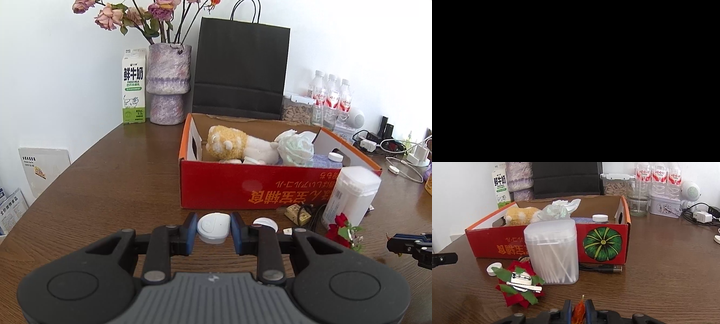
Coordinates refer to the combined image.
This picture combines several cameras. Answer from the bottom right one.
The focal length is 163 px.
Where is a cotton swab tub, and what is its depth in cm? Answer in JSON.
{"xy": [554, 249], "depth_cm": 19.7}
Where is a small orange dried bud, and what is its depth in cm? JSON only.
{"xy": [578, 312], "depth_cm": 12.8}
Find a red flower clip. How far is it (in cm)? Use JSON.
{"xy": [520, 284], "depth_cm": 19.3}
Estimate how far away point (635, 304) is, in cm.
19.0
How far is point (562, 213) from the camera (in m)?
0.31
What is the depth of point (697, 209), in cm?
49.7
